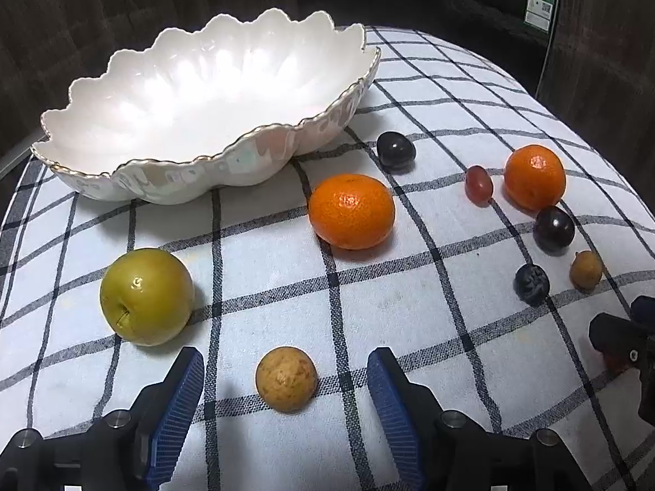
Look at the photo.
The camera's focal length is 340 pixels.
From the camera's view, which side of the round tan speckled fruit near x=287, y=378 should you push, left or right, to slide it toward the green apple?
right
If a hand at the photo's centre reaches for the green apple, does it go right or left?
left
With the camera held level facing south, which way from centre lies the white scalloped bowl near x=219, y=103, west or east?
east
